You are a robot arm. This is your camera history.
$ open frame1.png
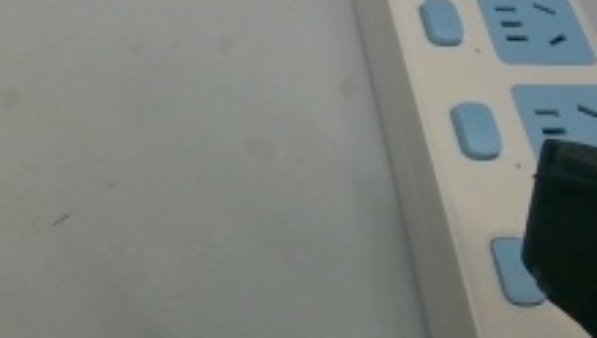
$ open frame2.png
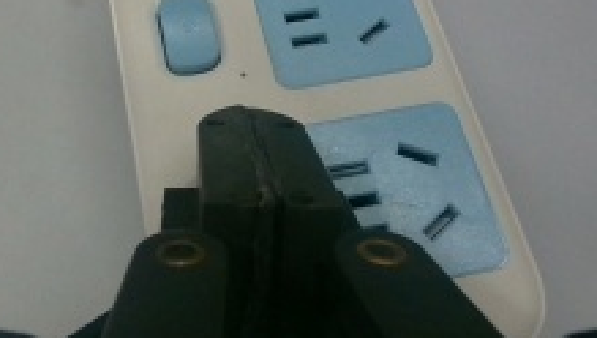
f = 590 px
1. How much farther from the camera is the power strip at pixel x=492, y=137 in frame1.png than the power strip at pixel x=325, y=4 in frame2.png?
2.2 inches.
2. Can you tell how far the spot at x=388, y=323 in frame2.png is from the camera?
2.6 inches.
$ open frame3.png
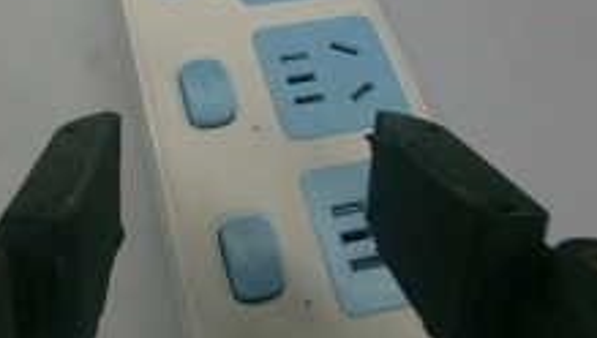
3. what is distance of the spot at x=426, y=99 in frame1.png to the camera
7.6 inches.
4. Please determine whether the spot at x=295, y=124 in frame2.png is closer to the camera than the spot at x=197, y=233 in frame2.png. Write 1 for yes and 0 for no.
0
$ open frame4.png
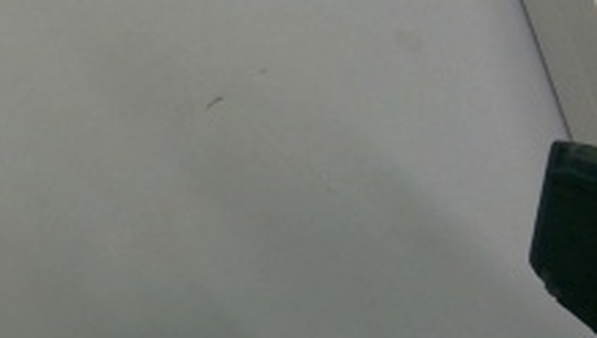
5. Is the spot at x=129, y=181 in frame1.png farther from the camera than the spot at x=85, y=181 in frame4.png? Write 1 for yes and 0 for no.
1
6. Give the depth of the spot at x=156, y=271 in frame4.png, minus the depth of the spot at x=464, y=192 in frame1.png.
-1.1 inches.
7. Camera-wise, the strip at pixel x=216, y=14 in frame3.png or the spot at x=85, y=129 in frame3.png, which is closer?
The spot at x=85, y=129 in frame3.png.
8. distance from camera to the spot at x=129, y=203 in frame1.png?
7.3 inches.
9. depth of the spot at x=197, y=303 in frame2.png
2.5 inches.
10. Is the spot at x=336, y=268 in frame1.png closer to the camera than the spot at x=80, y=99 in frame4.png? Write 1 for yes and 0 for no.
0
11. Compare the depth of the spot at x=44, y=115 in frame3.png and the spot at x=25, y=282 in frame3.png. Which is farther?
The spot at x=44, y=115 in frame3.png.
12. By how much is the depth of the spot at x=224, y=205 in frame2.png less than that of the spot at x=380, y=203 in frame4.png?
3.9 inches.
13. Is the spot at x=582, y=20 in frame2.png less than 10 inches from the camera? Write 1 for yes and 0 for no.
1
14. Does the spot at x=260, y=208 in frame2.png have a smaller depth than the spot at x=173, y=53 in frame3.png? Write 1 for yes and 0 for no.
1
